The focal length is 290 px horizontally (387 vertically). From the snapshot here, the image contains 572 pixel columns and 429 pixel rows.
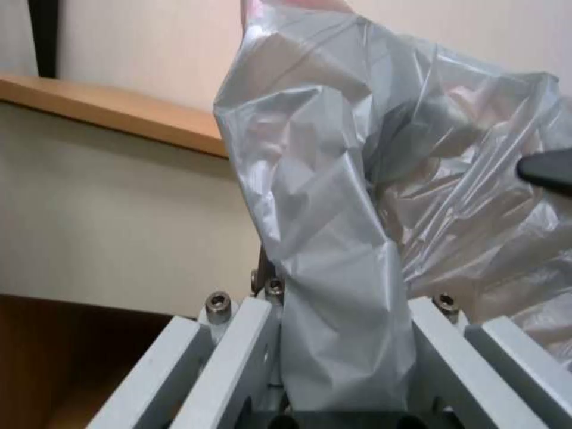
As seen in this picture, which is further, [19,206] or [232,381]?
[19,206]

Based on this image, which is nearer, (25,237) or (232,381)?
(232,381)

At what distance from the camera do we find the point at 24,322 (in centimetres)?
34.9

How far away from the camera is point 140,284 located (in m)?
0.321

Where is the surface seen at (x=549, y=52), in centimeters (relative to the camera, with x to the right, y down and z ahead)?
(61.8, -28.5, 68.3)

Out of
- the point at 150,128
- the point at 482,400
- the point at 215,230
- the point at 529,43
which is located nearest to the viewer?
the point at 482,400

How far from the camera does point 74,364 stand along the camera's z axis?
50.0cm

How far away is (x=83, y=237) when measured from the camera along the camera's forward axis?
30.0 centimetres

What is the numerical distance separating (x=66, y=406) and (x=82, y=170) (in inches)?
13.78

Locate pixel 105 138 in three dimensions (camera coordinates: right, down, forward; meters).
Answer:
(-0.176, -0.055, 0.282)

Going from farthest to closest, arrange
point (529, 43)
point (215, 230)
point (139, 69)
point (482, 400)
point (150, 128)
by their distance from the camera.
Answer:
point (529, 43) > point (139, 69) > point (215, 230) > point (150, 128) > point (482, 400)

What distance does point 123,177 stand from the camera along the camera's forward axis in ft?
0.963

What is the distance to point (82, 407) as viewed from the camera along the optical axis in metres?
0.467

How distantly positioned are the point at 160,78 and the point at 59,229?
1.145 feet

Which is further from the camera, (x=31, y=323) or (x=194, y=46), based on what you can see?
(x=194, y=46)

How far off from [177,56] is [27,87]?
0.351m

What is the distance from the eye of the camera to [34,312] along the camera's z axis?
1.200ft

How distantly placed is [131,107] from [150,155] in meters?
0.061

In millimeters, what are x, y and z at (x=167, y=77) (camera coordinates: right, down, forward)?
(-236, -201, 574)

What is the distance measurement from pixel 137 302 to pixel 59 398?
0.907 feet

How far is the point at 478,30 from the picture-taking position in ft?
2.131

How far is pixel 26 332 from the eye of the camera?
353mm

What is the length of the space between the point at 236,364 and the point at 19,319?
40.7 centimetres
